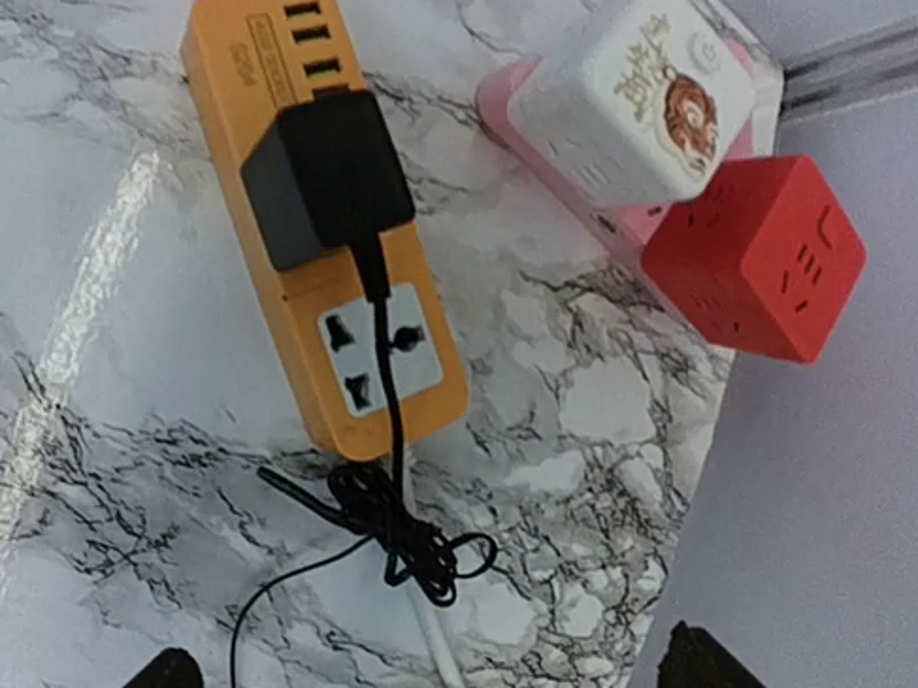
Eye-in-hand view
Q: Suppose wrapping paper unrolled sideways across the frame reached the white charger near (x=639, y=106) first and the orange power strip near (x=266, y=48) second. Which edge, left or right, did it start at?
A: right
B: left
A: A
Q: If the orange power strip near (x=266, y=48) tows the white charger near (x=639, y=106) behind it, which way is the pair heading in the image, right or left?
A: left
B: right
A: A
